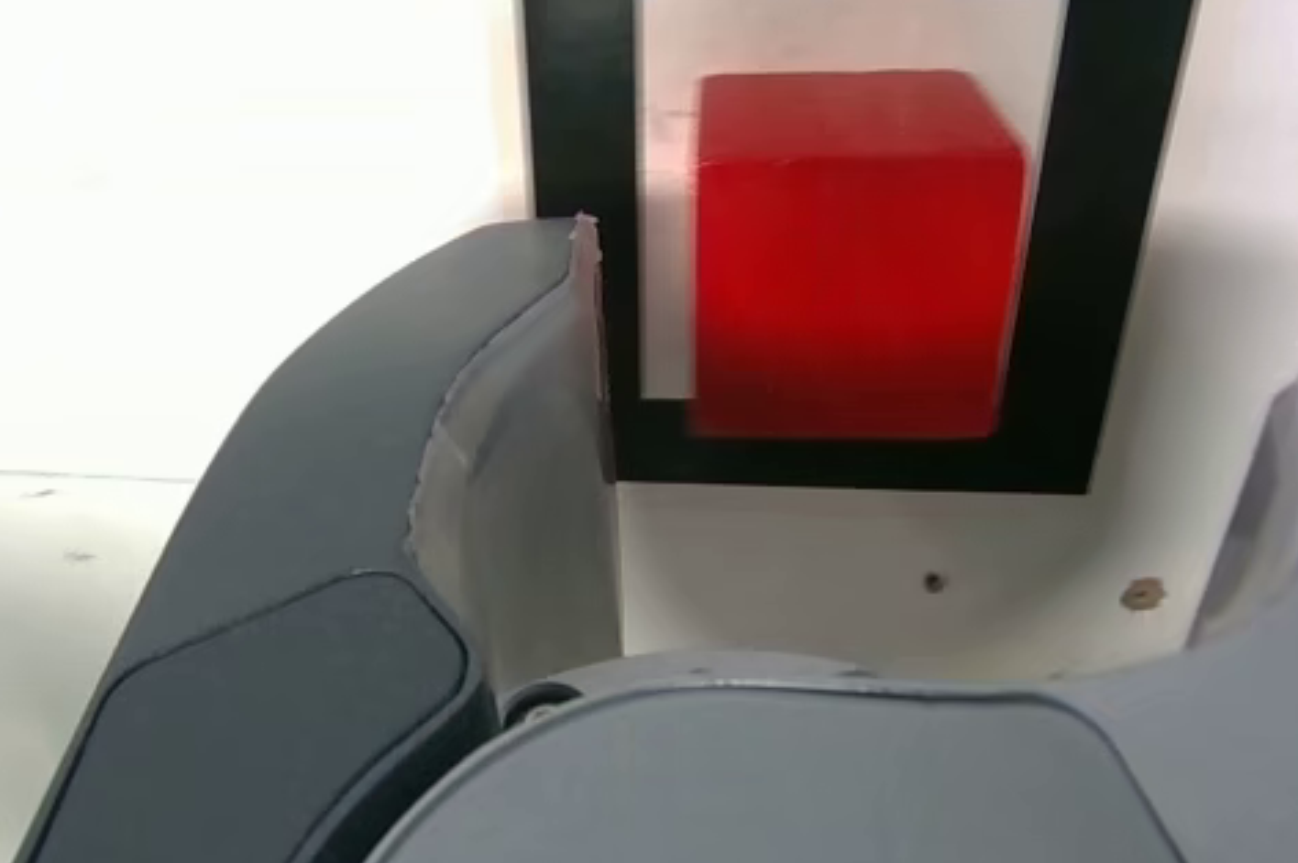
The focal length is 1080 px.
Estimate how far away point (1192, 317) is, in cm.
17.3
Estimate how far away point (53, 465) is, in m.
0.214
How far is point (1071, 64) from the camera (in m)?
0.157
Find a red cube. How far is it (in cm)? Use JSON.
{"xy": [856, 196], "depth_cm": 13.0}
